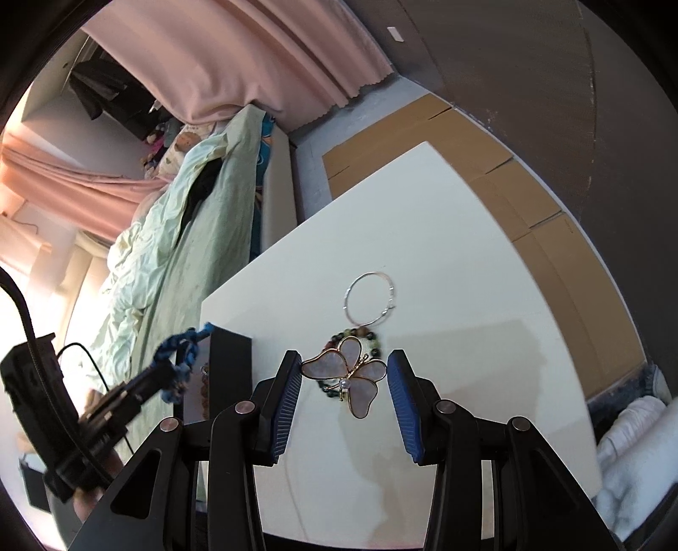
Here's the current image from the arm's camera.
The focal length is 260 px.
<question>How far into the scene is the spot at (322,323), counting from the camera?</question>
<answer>9.8 in.</answer>
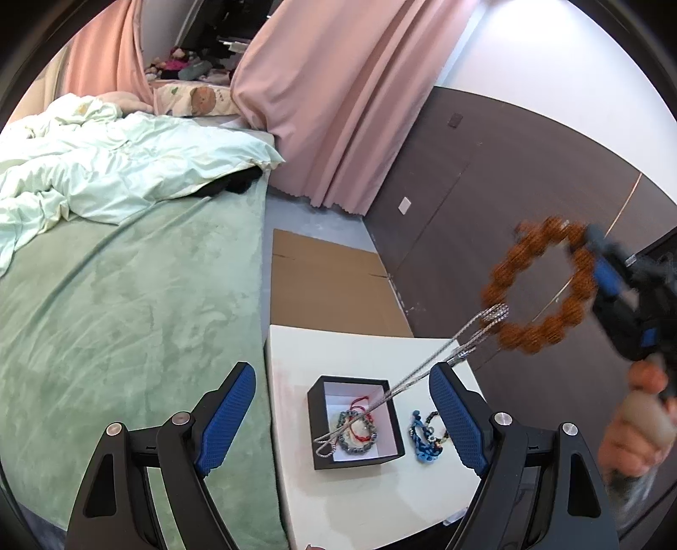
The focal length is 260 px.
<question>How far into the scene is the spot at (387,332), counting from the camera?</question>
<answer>47.0 in.</answer>
